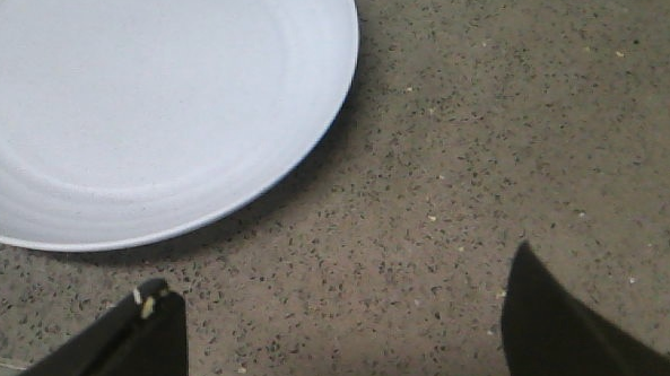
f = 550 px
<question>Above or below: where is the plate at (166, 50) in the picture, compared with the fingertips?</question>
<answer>above</answer>
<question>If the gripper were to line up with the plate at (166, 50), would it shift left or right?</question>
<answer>left</answer>
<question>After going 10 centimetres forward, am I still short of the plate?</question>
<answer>yep</answer>
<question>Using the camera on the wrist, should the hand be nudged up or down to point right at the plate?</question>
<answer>up</answer>
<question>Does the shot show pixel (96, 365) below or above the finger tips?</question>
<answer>below</answer>
